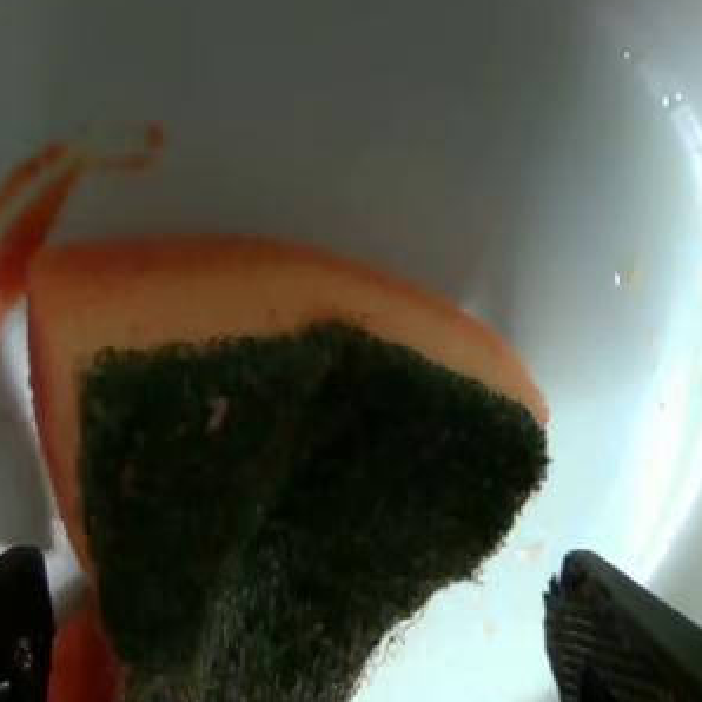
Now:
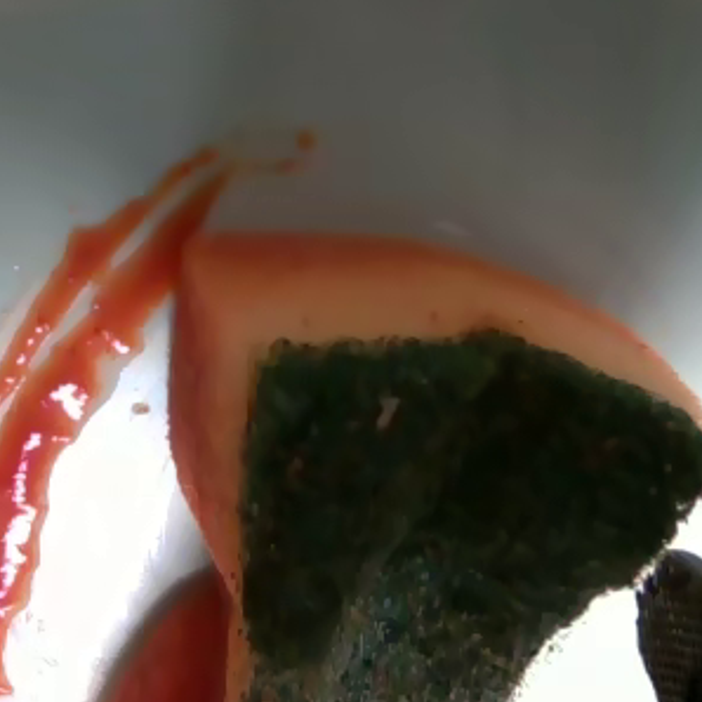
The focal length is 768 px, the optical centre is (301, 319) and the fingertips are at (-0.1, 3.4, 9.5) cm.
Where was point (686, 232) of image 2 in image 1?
[544, 222]
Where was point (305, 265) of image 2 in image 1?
[145, 269]
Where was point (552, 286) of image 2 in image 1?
[406, 278]
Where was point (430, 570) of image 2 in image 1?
[280, 560]
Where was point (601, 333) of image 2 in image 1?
[449, 325]
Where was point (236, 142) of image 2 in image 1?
[84, 138]
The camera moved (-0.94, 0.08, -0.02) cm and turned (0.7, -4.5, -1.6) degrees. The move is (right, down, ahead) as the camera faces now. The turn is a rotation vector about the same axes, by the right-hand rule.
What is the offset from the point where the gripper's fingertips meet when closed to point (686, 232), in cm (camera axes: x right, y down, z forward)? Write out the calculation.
In image 1: (544, 222)
Lens distortion: small
With the camera's turn undone = (544, 222) rotated by (-0.7, 4.5, 1.6) degrees = (614, 237)
Parallax in x = 614 - 686 = -72 px
Pixels from centre = 614 - 301 = 313 px
Depth = (focal length * move right - pixels from centre * move ahead) / parallax = (768 * (-0.94) - 313 * (-0.02)) / (-72) = (-721.92 - (-6.26)) / (-72) = -715.66 / (-72) = 9.9 cm
Right of the camera = (x - centre x) * depth / focal length = (686 - 301) * 9.9 / 768 = 5.0 cm
Down from the camera = (y - centre y) * depth / focal length = (232 - 319) * 9.9 / 768 = -1.1 cm
Offset = (right, down, depth) - fingertips = (5.0, -1.1, 9.9) - (-0.1, 3.4, 9.5) = (5.1, -4.5, 0.4) cm
If I closed now, would that point be between the fingertips? no
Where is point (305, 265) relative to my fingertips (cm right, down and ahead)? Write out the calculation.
In image 1: (145, 269)
Lens distortion: small
With the camera's turn undone = (145, 269) rotated by (-0.7, 4.5, 1.6) degrees = (208, 276)
Parallax in x = 208 - 305 = -97 px
Pixels from centre = 208 - 301 = -93 px
Depth = (focal length * move right - pixels from centre * move ahead) / parallax = (768 * (-0.94) - (-93) * (-0.02)) / (-97) = (-721.92 - 1.86) / (-97) = -723.78 / (-97) = 7.5 cm
Right of the camera = (x - centre x) * depth / focal length = (305 - 301) * 7.5 / 768 = 0.0 cm
Down from the camera = (y - centre y) * depth / focal length = (265 - 319) * 7.5 / 768 = -0.5 cm
Offset = (right, down, depth) - fingertips = (0.0, -0.5, 7.5) - (-0.1, 3.4, 9.5) = (0.1, -3.9, -2.0) cm
If I closed now, would that point be between the fingertips? no
